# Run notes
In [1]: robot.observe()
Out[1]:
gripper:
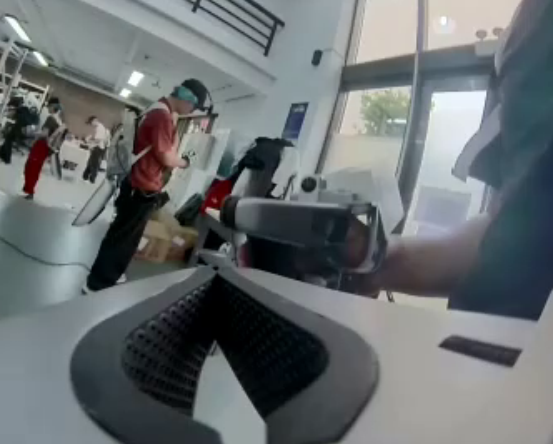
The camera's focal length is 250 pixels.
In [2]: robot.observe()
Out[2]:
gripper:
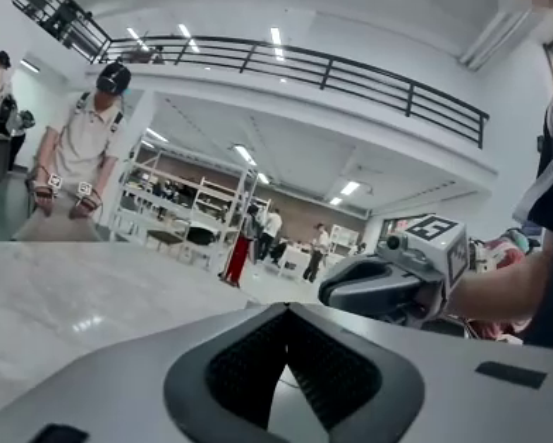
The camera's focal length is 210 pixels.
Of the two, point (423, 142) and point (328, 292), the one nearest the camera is point (328, 292).
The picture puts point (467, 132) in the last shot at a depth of 7.7 ft.
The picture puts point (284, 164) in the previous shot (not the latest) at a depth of 8.1 ft.
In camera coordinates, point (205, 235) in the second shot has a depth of 9.9 ft.
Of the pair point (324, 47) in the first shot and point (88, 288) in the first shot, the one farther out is point (324, 47) in the first shot.
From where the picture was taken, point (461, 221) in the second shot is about 8.9 ft away.
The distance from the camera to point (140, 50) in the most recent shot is 10.8 ft.
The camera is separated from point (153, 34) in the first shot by 6.7 ft.
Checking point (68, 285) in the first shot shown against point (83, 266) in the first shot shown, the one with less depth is point (68, 285) in the first shot shown.
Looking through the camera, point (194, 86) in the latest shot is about 8.7 ft away.
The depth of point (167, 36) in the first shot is 7.0 ft.
